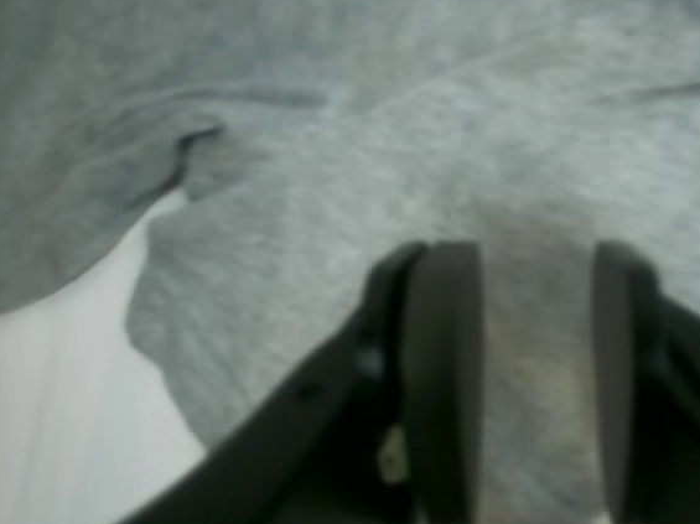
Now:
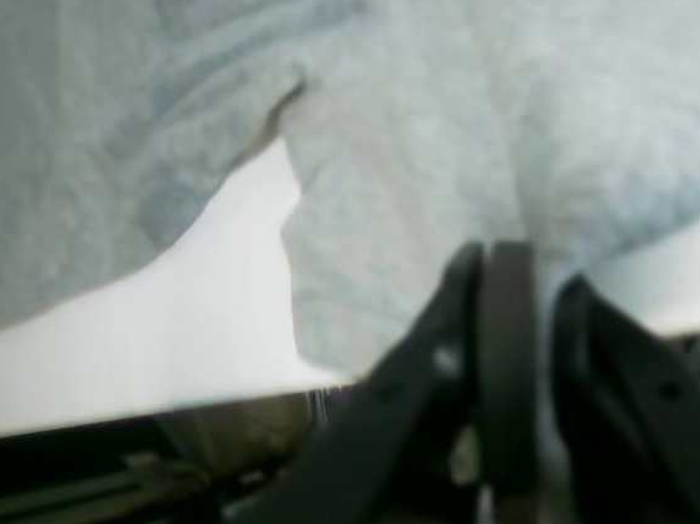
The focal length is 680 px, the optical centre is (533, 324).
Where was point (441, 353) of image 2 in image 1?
on the gripper
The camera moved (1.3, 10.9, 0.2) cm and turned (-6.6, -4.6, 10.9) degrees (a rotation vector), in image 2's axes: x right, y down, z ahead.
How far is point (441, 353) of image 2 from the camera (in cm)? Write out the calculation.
In image 1: it moves with the camera, so can't triangulate
Estimated depth ≈ 9.1 cm
